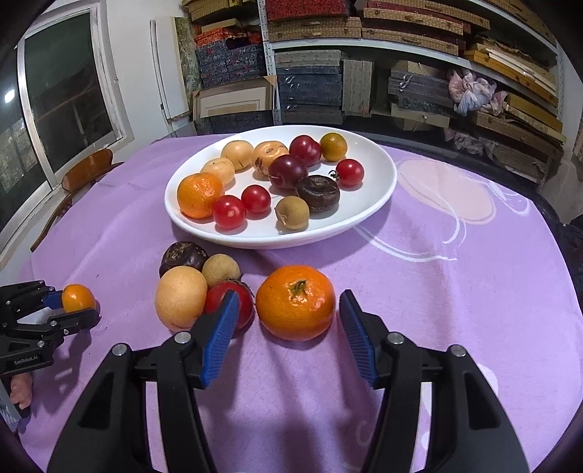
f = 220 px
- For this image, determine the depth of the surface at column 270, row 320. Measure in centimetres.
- About 11.5 cm.
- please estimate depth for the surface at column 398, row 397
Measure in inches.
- About 1.8 in.
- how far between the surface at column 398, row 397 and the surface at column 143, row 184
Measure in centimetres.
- About 41.3 cm.
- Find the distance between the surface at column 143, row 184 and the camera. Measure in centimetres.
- About 31.8 cm.
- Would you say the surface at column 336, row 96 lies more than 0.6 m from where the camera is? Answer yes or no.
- Yes.
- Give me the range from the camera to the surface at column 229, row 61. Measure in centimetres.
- About 115.8 cm.
